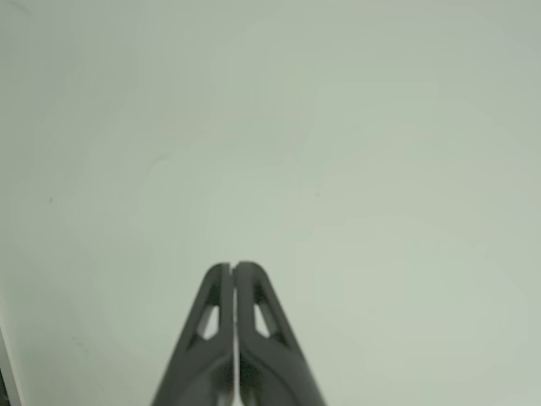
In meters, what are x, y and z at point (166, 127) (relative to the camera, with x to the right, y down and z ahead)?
(-0.148, -0.107, 0.662)

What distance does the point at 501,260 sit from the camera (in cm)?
75.7

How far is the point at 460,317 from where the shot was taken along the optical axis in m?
0.795

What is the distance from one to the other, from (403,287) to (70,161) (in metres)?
0.558

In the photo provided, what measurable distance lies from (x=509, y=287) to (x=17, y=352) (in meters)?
0.857

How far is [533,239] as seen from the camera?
74.4 centimetres

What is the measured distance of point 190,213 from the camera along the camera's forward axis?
2.330 feet

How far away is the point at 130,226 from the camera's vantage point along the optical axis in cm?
71.4

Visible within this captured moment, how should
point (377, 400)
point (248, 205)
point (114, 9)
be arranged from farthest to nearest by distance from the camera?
point (377, 400)
point (248, 205)
point (114, 9)

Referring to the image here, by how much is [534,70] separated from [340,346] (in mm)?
504

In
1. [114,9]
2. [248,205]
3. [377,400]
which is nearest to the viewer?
[114,9]

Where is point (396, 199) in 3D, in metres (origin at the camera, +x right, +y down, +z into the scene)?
(0.186, -0.004, 0.716)

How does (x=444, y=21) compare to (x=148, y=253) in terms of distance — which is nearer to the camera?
(x=444, y=21)

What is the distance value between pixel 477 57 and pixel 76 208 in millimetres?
603

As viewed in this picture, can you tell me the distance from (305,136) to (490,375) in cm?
55.3

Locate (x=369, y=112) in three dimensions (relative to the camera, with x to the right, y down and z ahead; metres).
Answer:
(0.134, -0.123, 0.668)

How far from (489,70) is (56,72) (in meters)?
0.580

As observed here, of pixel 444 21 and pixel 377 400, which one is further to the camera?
pixel 377 400

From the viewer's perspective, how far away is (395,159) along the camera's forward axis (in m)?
0.694

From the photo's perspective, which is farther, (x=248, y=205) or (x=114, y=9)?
(x=248, y=205)

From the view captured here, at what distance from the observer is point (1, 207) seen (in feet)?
2.269

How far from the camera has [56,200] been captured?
69.3cm

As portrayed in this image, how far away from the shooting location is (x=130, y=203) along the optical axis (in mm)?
700
